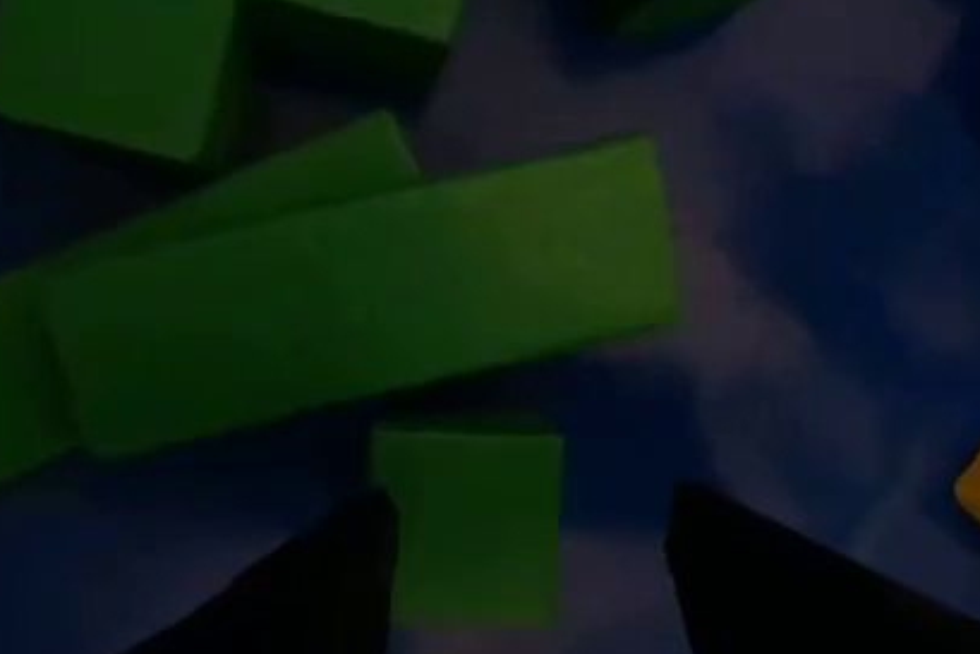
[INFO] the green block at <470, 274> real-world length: 0.08 m
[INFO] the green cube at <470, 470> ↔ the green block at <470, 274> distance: 0.03 m
